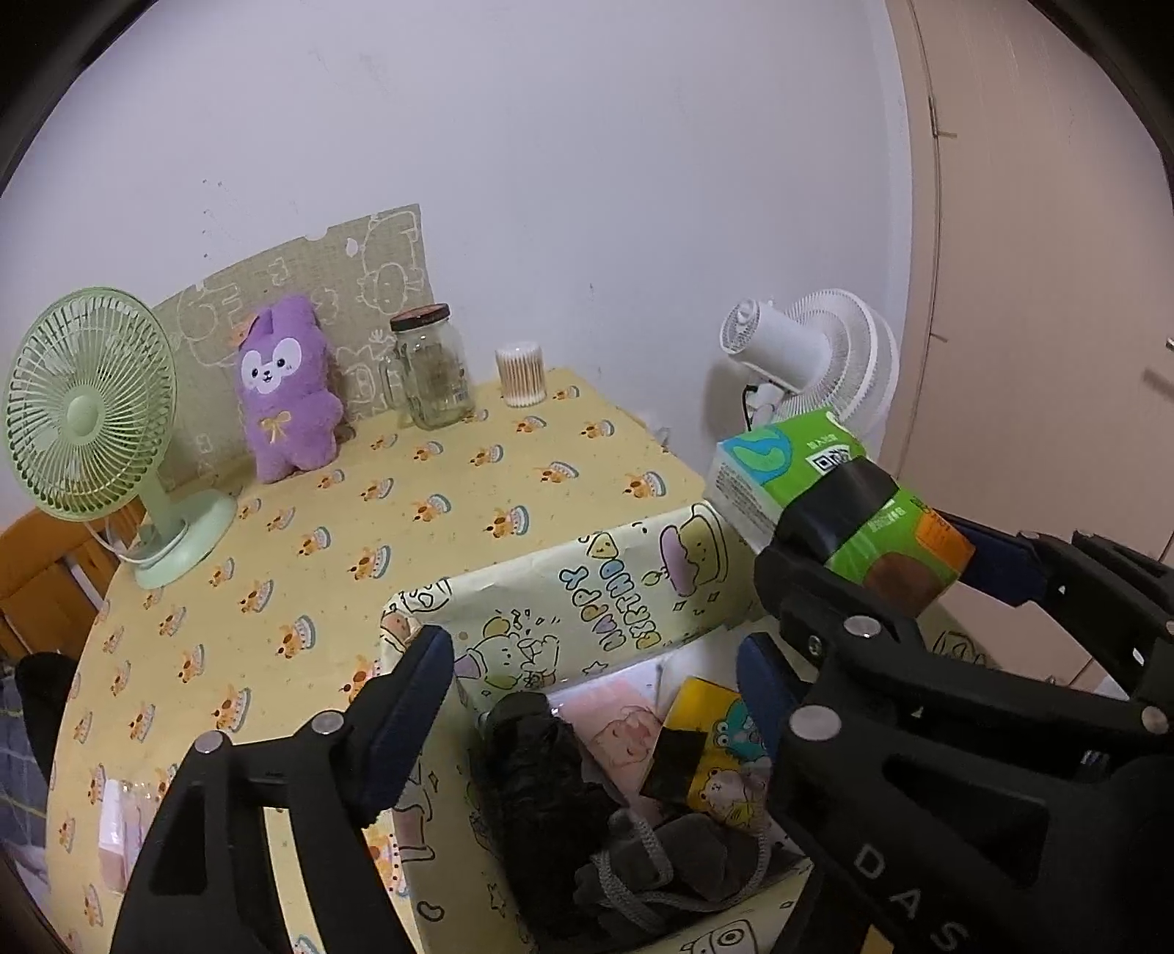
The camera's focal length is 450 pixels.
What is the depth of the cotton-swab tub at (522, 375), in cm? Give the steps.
Real size ≈ 5.5 cm
Edge pixels: (500, 378), (545, 371)
Size in the image = √((545 - 500)² + (378 - 371)²) = 46 px
Depth = focal length × real size / size in the image = 450 × 5.5 / 46 = 53.8 cm
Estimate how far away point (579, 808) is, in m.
0.14
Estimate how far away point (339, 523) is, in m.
0.38
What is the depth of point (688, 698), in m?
0.16
